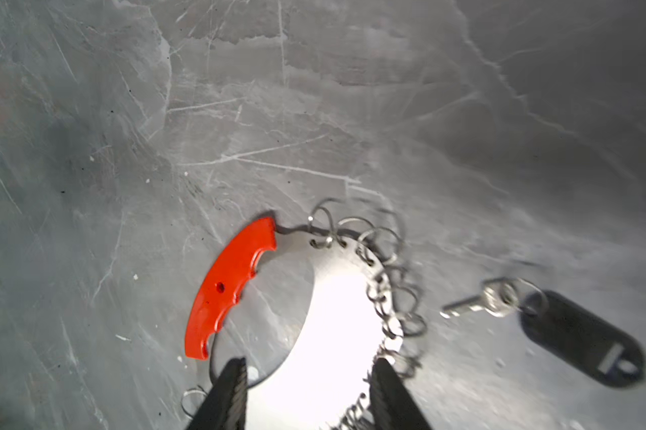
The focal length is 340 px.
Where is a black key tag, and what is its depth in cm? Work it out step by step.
Location: (560, 326)
Edge pixels: (570, 365), (598, 317)
Apparent size = √((598 - 570)² + (365 - 317)²) = 56 px
Actual size ≈ 2.3 cm
Depth = focal length × actual size / apparent size = 340 × 2.3 / 56 = 14.0 cm
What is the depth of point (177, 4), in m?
0.251
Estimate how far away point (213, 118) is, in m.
0.239
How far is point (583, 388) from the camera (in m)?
0.153
